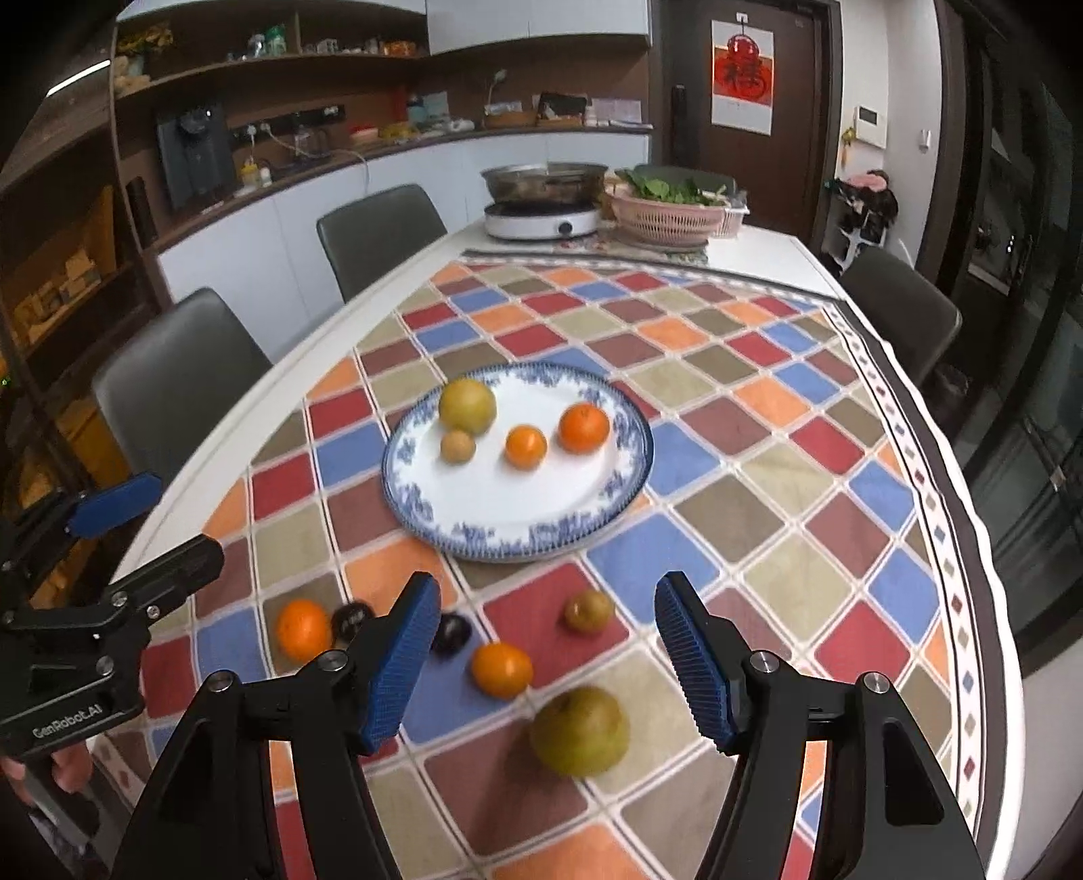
Of the two objects, the orange located at column 501, row 667 and the green-yellow fruit located at column 468, row 401, the one with the shorter real length is the orange.
For the orange located at column 501, row 667 versus the plate located at column 482, row 508 in the camera frame, the vertical direction is down.
Pushing the orange located at column 501, row 667 to the plate located at column 482, row 508 moves it, in depth from the camera, farther
In image terms, the vertical direction the green-yellow fruit located at column 468, row 401 must move to reach the orange located at column 501, row 667 is down.
Pushing the green-yellow fruit located at column 468, row 401 to the orange located at column 501, row 667 moves it, in depth from the camera, closer
